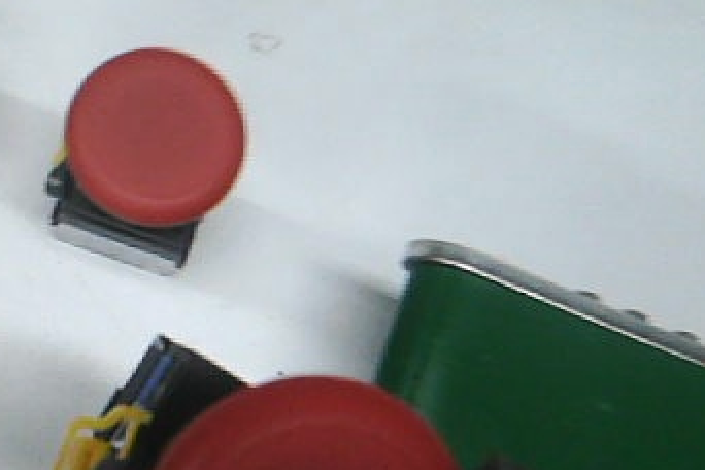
Which way should the camera turn, left or right, for the red button at [155, 130] to still be visible after whatever is at the centre of the current view has left the frame?
Answer:
left
Should the camera pan right to bring the red button at [155, 130] to the centre of the shot?
Answer:
no
